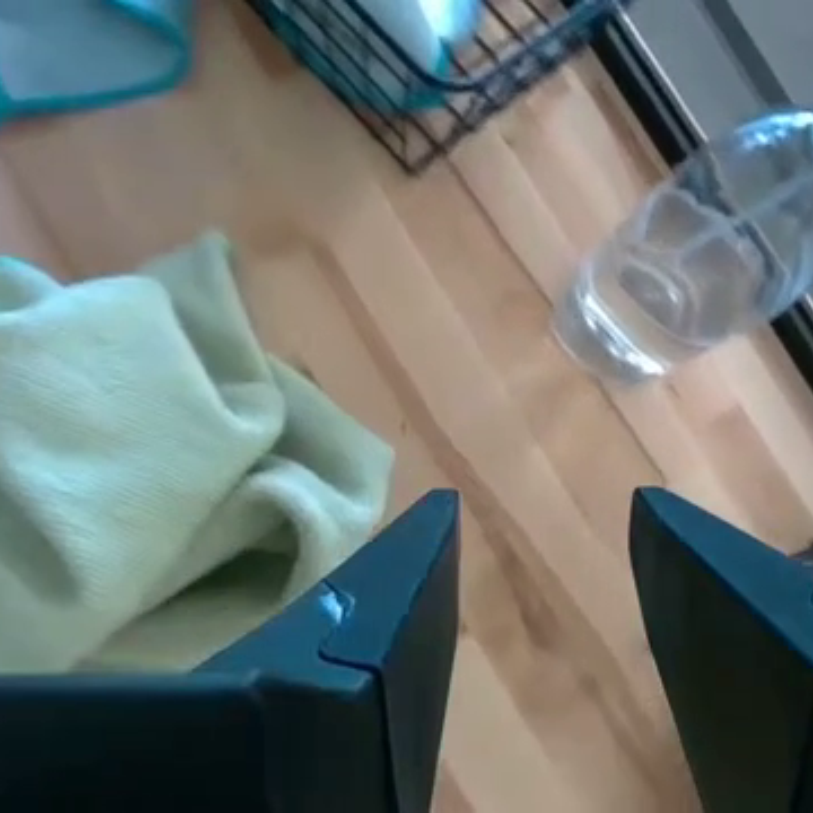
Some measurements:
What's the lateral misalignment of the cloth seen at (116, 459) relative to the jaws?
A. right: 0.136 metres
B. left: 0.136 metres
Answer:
B.
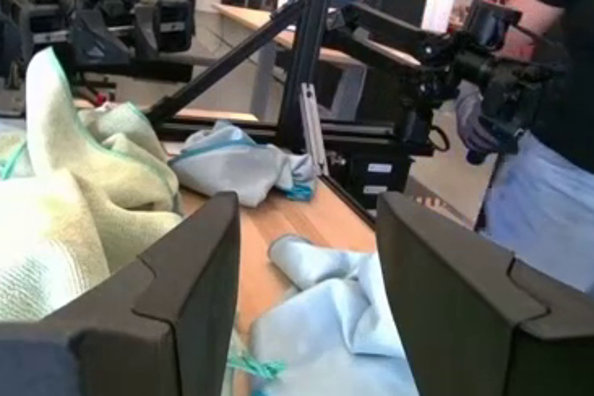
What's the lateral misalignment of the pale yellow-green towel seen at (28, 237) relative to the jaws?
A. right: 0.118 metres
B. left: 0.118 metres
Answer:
B.
